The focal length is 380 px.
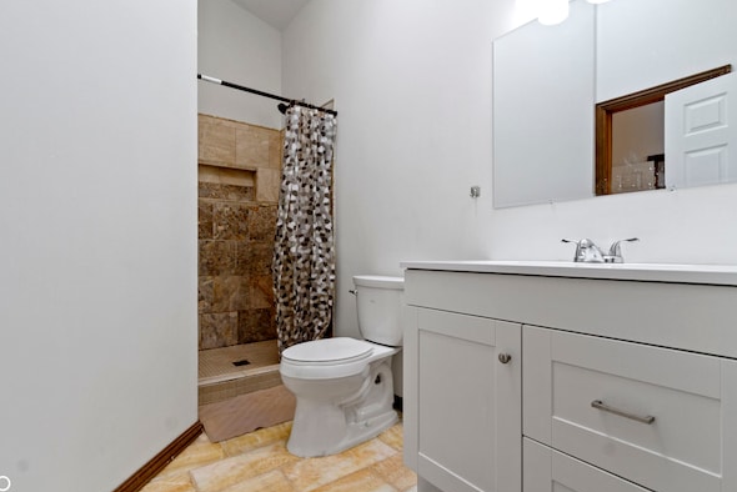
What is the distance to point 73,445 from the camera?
44.1 inches

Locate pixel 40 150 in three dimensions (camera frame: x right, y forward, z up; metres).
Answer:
(-0.89, 1.02, 0.26)

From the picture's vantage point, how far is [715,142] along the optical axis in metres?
1.10

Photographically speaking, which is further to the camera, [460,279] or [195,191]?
[195,191]

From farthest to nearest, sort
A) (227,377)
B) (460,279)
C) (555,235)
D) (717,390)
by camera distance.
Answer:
(227,377) → (555,235) → (460,279) → (717,390)

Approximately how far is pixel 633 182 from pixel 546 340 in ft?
2.16

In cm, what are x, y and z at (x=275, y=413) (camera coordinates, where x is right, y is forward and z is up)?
(-49, 202, -88)

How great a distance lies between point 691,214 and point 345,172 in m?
1.84

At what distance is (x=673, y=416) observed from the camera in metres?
0.78

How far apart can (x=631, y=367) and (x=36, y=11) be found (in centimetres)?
170

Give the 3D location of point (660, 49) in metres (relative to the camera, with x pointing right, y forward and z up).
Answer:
(0.90, 1.21, 0.61)

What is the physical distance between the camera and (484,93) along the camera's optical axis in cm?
170

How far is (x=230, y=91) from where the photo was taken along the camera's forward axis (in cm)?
303

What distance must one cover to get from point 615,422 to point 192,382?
1.66 metres

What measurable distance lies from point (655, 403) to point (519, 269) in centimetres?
39

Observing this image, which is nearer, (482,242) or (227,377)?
(482,242)

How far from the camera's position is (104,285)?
48.7 inches

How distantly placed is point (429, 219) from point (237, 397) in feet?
4.85

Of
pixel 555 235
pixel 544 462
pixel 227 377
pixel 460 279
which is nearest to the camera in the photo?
pixel 544 462

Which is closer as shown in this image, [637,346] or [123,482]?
[637,346]

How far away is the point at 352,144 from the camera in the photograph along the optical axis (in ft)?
8.15

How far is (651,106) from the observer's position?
1232mm

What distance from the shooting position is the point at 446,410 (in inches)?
47.7
